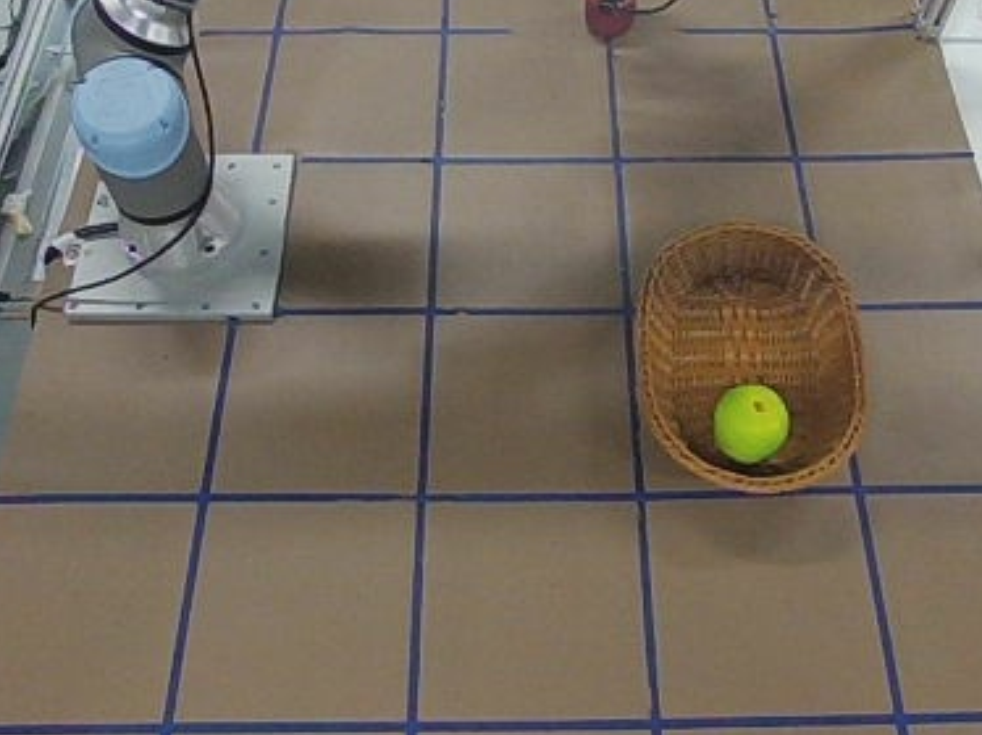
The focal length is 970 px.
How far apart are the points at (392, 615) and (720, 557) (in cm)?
35.0
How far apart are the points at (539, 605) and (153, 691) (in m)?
0.39
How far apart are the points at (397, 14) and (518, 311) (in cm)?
55.4
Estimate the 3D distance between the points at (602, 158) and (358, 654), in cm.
70.8
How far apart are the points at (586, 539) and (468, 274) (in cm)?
36.9
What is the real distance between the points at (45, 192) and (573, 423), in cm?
172.6
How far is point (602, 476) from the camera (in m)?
1.07
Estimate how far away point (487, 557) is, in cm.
102.8
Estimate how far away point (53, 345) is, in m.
1.16
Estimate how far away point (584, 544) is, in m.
1.04
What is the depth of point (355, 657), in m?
0.98
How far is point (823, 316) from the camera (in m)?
1.13
